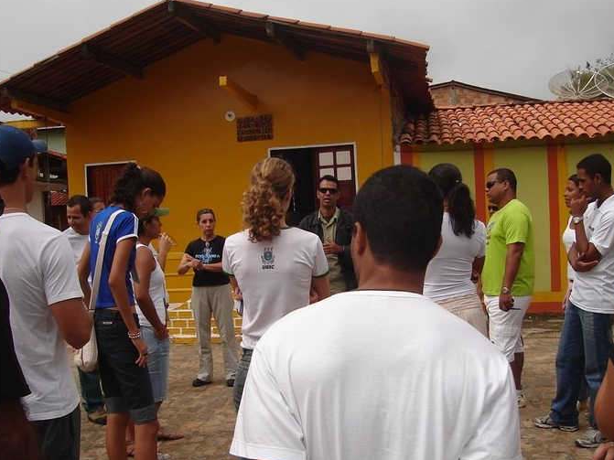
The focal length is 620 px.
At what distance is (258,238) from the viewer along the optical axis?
115 inches

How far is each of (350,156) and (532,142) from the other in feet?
9.58

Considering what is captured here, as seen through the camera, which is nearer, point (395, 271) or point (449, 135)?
point (395, 271)

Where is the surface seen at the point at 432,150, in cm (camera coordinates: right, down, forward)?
(205, -130, 1016)

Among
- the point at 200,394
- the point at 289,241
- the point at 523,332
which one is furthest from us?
the point at 523,332

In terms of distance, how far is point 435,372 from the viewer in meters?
1.29

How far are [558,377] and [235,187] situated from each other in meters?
6.97

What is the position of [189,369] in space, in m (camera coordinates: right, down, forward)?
(-1.41, 1.68, 7.50)

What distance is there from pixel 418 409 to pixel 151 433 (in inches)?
98.0

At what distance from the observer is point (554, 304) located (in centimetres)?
1003

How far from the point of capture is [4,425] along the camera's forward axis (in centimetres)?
150

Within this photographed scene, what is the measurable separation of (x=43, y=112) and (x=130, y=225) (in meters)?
8.28

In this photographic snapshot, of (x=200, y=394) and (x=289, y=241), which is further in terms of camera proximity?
(x=200, y=394)

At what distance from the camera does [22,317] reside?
2.37m

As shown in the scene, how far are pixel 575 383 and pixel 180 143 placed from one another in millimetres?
7940

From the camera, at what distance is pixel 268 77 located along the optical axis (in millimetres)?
10464

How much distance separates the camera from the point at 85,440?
5110 millimetres

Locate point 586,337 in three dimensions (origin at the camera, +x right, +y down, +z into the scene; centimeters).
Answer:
(196, 76, 436)

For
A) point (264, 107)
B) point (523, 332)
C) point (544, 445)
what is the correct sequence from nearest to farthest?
point (544, 445) → point (523, 332) → point (264, 107)

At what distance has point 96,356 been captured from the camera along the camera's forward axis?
3.38 m

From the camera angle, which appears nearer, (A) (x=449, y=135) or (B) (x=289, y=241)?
(B) (x=289, y=241)

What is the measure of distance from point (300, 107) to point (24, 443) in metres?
9.17

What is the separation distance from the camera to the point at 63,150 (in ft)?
84.1
